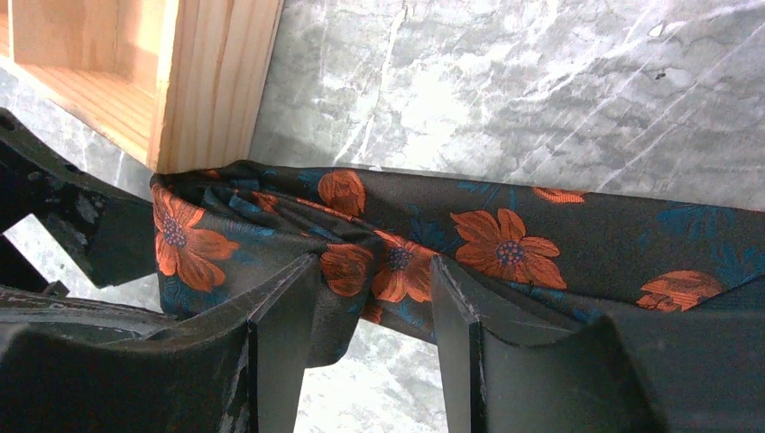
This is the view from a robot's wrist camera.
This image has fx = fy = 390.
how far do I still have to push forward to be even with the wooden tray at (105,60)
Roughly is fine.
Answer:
13 cm.
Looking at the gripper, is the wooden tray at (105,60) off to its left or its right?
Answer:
Left.
